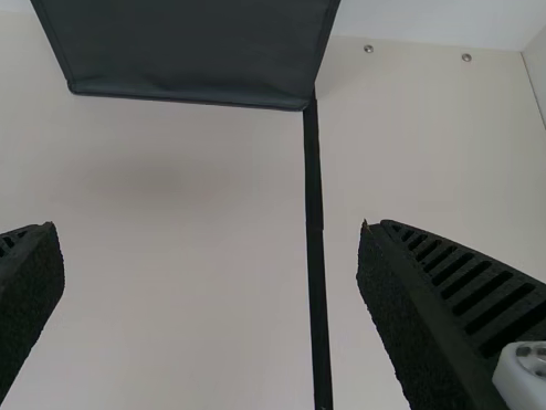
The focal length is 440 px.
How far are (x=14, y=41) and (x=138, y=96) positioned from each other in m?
0.19

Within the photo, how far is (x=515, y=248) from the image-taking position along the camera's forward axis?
19.89 inches

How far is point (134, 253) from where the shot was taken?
439 mm

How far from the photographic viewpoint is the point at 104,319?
407 millimetres

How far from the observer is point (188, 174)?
1.598 ft

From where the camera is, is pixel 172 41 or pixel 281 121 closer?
pixel 172 41

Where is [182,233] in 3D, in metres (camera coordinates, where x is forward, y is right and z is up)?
(0.456, -0.096, -0.030)

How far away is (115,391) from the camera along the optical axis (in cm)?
38.3

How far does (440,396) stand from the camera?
74 mm

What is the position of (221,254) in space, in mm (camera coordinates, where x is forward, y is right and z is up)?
(452, -54, -52)

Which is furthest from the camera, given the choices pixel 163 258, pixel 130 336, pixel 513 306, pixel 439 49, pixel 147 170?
pixel 439 49

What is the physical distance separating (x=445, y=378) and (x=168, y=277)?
388 millimetres

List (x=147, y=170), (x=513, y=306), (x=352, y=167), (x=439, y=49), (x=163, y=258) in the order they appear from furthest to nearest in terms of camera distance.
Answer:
(x=439, y=49) > (x=352, y=167) > (x=147, y=170) > (x=163, y=258) > (x=513, y=306)

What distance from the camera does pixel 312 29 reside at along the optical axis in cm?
44.5

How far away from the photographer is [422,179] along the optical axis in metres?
0.53

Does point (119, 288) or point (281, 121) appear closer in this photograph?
point (119, 288)

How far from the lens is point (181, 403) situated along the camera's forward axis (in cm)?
38.7

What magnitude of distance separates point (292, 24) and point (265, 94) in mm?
107

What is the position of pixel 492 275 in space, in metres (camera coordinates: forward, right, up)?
(0.086, 0.042, -0.014)

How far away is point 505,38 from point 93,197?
58.9 centimetres

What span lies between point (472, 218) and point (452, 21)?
0.28 metres

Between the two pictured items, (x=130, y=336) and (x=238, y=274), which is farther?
(x=238, y=274)

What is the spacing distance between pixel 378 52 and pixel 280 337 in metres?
0.41
